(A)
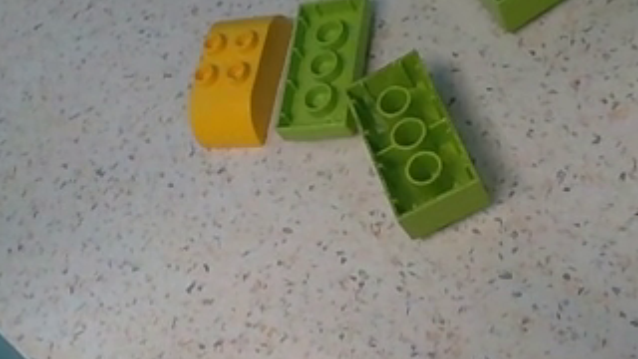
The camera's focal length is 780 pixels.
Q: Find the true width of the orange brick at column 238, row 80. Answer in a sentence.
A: I'd put it at 36 mm.
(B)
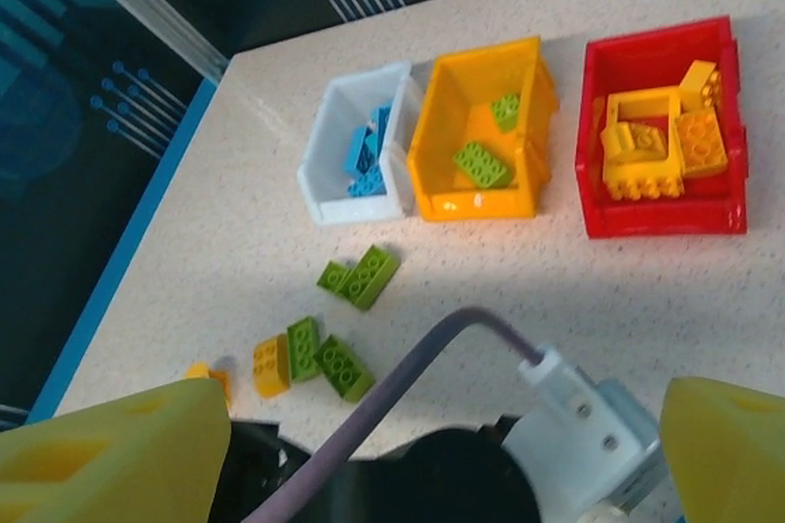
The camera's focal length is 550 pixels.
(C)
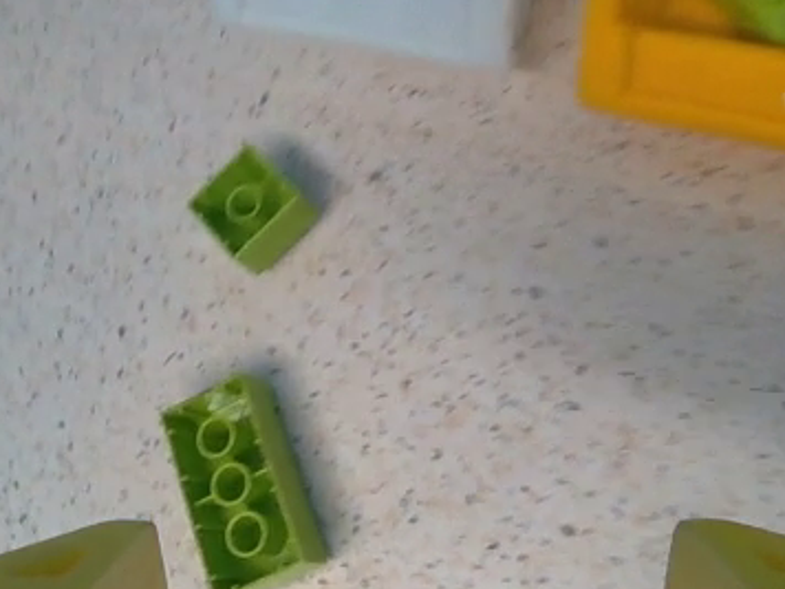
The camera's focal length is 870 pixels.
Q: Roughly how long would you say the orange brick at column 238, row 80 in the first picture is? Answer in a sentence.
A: I'd guess 59 mm.
